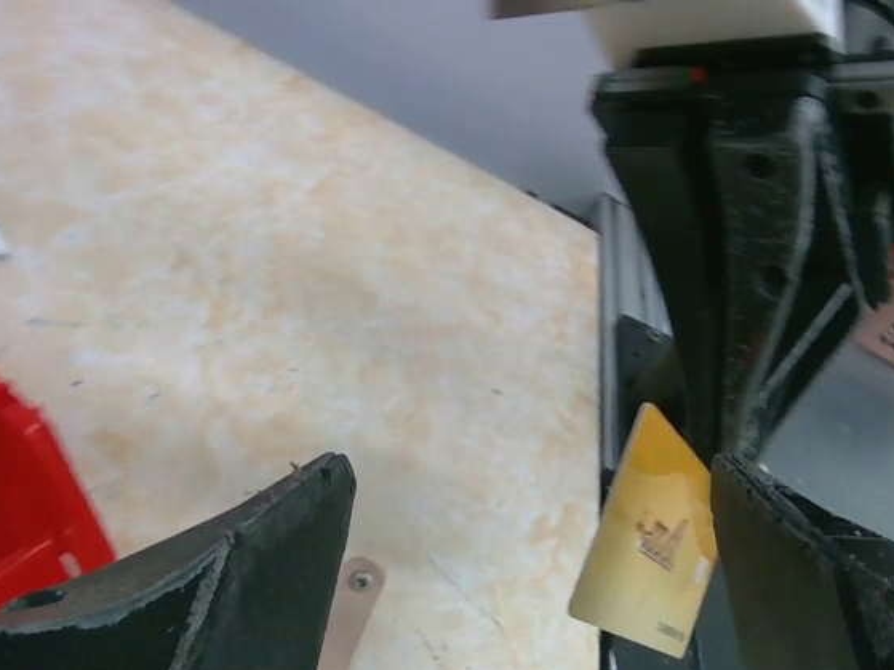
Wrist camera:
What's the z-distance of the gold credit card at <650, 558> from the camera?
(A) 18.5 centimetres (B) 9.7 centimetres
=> A
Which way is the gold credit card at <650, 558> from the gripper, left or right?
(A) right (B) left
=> A
